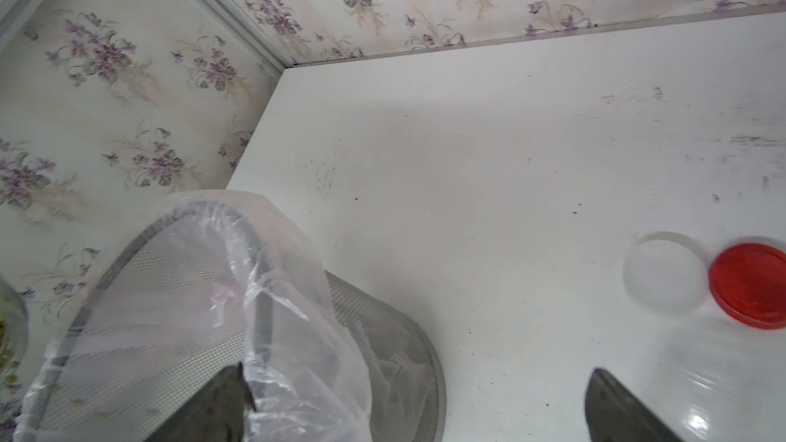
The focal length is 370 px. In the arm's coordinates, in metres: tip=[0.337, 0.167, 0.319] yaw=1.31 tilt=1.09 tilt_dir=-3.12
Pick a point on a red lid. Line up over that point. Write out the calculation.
Red lid: at (758, 283)
Going straight down, the gripper lands at: (577, 416)
Offset right in the image ≈ 0.161 m
Offset up in the image ≈ 0.086 m
Image right, in the arm's axes = (cos(yaw), sin(yaw)) = (cos(1.31), sin(1.31)) = (0.258, 0.966)
Image up, in the arm's axes = (-sin(yaw), cos(yaw)) = (-0.966, 0.258)
Move = offset right · image right + offset up · image up = 0.161 · (0.258, 0.966) + 0.086 · (-0.966, 0.258) = (-0.042, 0.178) m
Goal = tip + move = (0.337, 0.167) + (-0.042, 0.178) = (0.295, 0.345) m
Distance to move = √((-0.042)² + 0.178²) = 0.183 m
Lined up already (within 0.02 m)? 0.183 ≥ 0.02, so no
